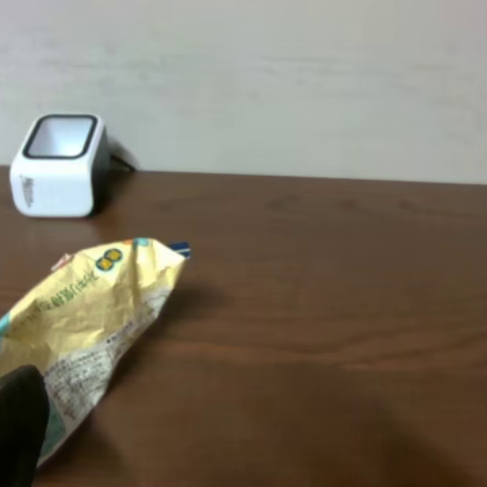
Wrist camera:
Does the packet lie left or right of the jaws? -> Left.
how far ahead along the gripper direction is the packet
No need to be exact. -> 0.14 m.
